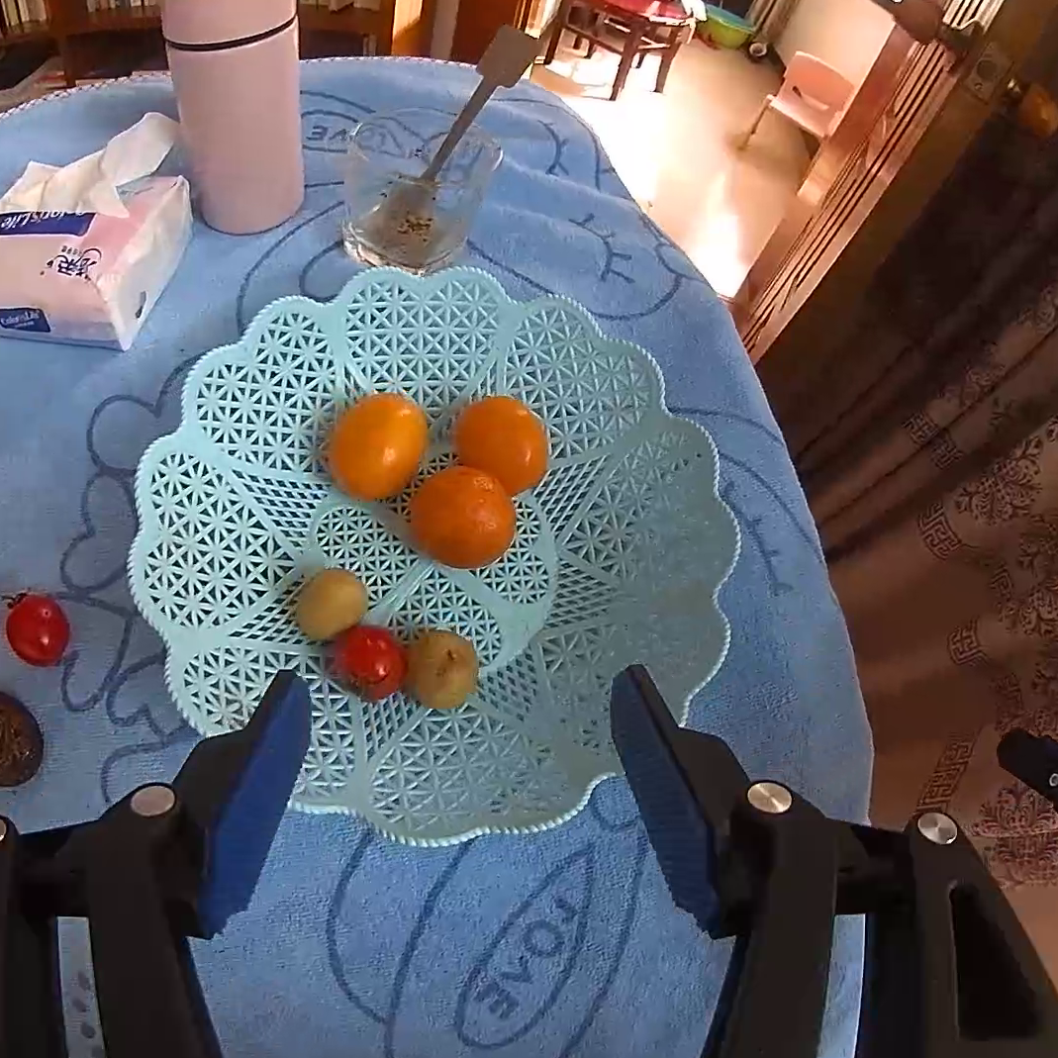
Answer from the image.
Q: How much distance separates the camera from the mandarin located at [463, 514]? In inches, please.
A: roughly 9 inches
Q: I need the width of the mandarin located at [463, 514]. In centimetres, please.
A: roughly 4 centimetres
